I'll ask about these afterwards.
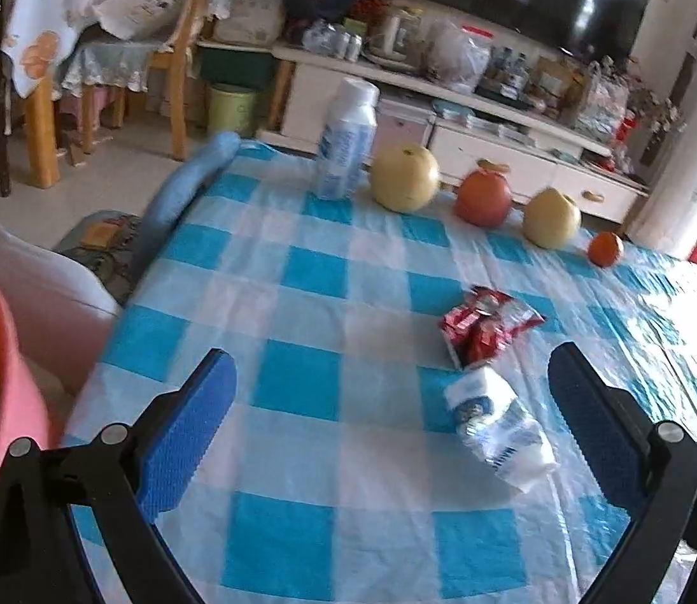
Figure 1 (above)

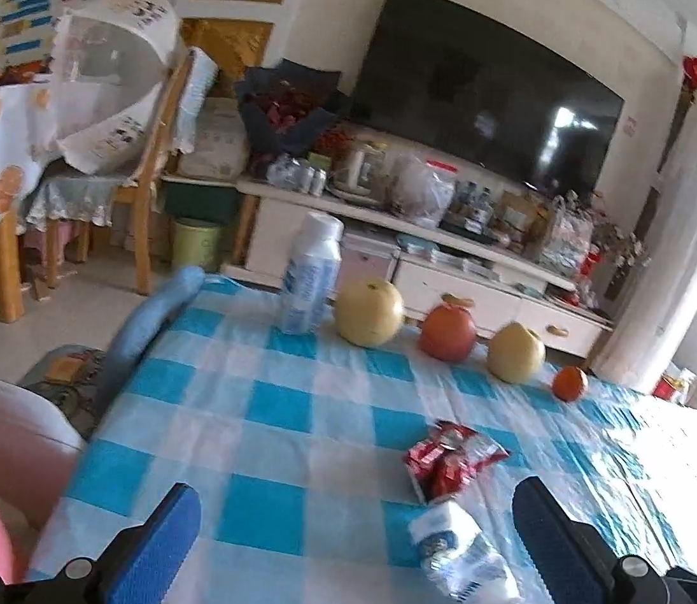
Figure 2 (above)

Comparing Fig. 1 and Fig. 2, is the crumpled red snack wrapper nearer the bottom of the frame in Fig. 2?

Yes.

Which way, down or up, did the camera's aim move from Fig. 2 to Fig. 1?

Down.

